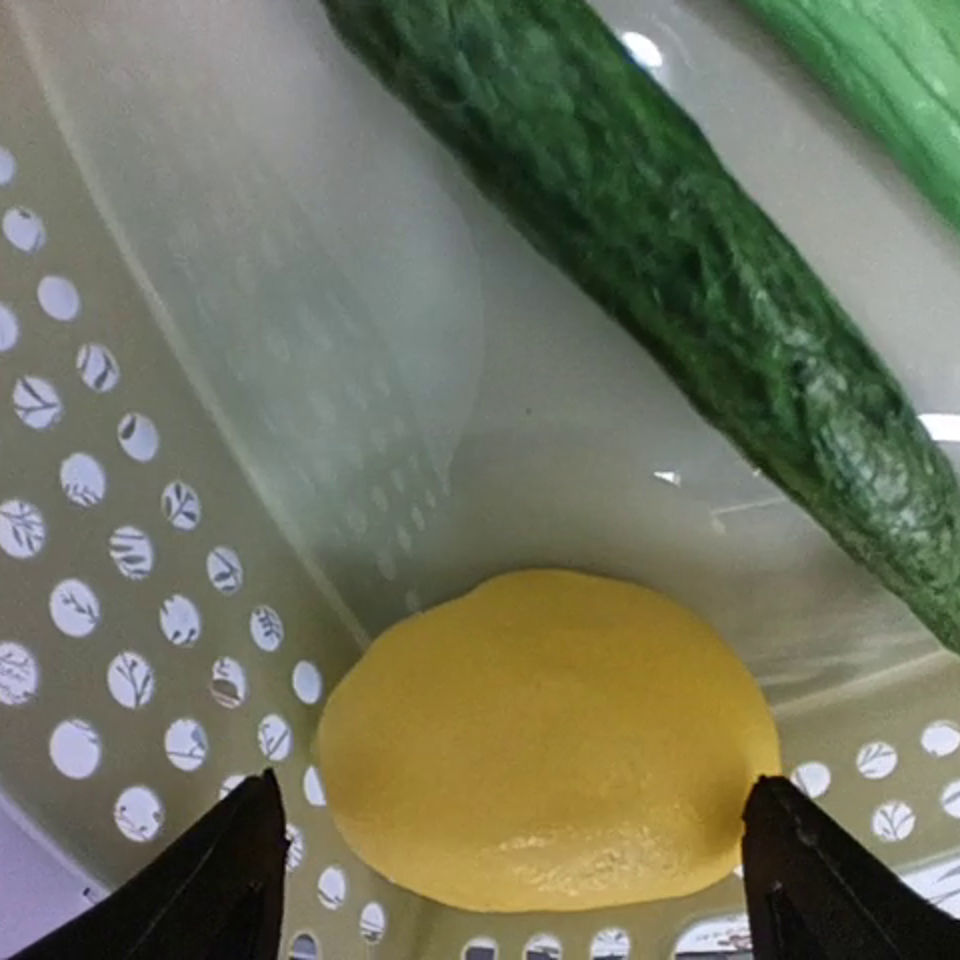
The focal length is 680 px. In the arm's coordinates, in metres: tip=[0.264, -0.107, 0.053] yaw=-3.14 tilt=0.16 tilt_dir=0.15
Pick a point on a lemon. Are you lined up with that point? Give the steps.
Lemon: pixel (551, 741)
Going straight down, the gripper lands at: (514, 816)
Offset right in the picture: about 0.005 m
Offset up in the picture: about 0.011 m
Picture right, in the arm's axes = (cos(yaw), sin(yaw)) = (cos(-3.14), sin(-3.14)) = (-1.000, -0.002)
Picture up, in the arm's axes = (-sin(yaw), cos(yaw)) = (0.002, -1.000)
Move = offset right * picture right + offset up * picture up = 0.005 * (-1.000, -0.002) + 0.011 * (0.002, -1.000) = (-0.005, -0.011) m
Target = tip + move = (0.264, -0.107) + (-0.005, -0.011) = (0.259, -0.118) m
Distance to move = sqrt((-0.005)^2 + (-0.011)^2) = 0.012 m
Lined up (within 0.02 m)? 0.012 < 0.02, so yes
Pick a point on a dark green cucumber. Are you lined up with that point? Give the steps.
Dark green cucumber: pixel (595, 165)
Going straight down, the gripper lands at: (514, 816)
Offset right in the picture: about 0.006 m
Offset up in the picture: about 0.087 m
Picture right, in the arm's axes = (cos(yaw), sin(yaw)) = (cos(-3.14), sin(-3.14)) = (-1.000, -0.002)
Picture up, in the arm's axes = (-sin(yaw), cos(yaw)) = (0.002, -1.000)
Move = offset right * picture right + offset up * picture up = 0.006 * (-1.000, -0.002) + 0.087 * (0.002, -1.000) = (-0.006, -0.087) m
Target = tip + move = (0.264, -0.107) + (-0.006, -0.087) = (0.258, -0.194) m
Distance to move = sqrt((-0.006)^2 + (-0.087)^2) = 0.087 m
Lined up (within 0.02 m)? 0.087 >= 0.02, so no
